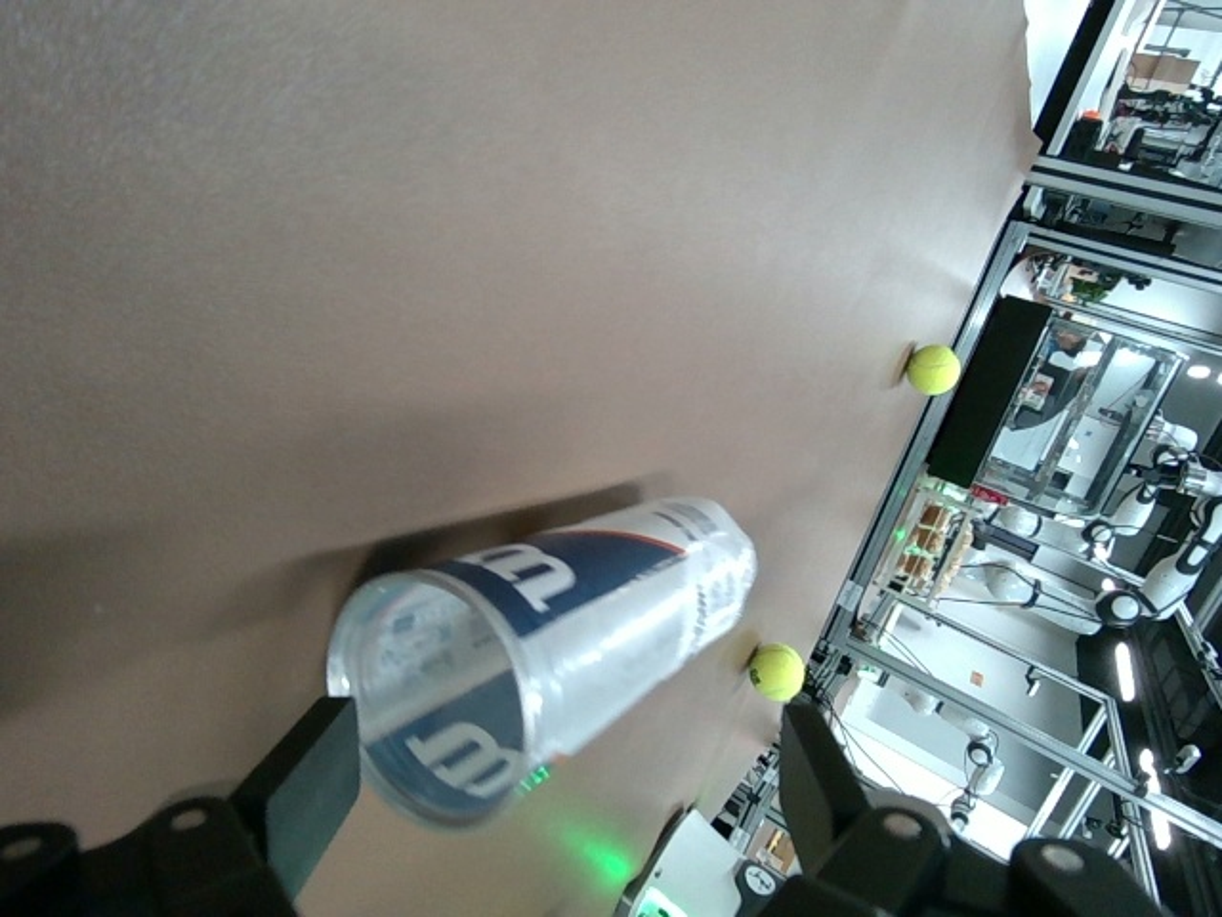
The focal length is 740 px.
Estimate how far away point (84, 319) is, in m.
0.134
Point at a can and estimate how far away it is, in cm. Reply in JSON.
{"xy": [556, 642], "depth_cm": 22.1}
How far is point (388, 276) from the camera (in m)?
0.189
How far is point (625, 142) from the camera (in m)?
0.252
